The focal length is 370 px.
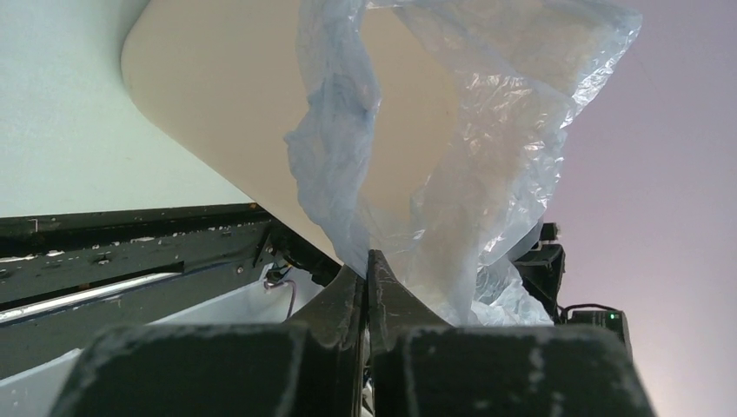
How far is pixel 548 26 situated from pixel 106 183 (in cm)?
32.3

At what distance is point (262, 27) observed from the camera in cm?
21.6

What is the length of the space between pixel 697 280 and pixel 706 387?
21.4 centimetres

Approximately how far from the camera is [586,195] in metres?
0.77

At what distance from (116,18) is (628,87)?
0.84 m

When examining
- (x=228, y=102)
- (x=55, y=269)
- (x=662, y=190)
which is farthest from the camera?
(x=662, y=190)

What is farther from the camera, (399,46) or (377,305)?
(399,46)

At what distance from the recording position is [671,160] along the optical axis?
713 mm

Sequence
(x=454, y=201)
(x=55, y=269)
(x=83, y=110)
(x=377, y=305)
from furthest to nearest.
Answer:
(x=55, y=269) > (x=83, y=110) > (x=454, y=201) > (x=377, y=305)

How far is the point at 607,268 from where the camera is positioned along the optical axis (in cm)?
76.6

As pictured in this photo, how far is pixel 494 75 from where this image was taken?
0.561 ft

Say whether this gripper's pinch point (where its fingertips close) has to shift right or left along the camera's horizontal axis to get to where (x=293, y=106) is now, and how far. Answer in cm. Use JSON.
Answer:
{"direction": "left", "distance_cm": 4.2}

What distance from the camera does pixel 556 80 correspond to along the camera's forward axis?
6.63 inches

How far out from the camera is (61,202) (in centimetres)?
27.2

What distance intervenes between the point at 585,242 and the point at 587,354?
2.824ft

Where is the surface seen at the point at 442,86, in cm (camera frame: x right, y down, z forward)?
(3.5, -6.0, 17.9)

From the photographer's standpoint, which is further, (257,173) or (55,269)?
(55,269)

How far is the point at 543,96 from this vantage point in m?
0.17

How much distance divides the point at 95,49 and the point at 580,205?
82.0 centimetres

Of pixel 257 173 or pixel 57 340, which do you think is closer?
pixel 257 173

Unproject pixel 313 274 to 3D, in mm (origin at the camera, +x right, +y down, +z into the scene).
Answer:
(-91, 102, 599)

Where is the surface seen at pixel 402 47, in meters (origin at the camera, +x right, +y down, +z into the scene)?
(0.016, -0.080, 0.182)

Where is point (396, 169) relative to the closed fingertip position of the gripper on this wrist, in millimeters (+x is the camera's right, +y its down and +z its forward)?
(15, -38, 38)

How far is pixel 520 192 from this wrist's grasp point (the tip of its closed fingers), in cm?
8.2

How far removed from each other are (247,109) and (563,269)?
374 mm

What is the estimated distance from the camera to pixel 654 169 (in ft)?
2.37

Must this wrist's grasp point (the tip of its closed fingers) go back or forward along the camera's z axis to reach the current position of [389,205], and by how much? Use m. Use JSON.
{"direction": "forward", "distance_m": 0.041}
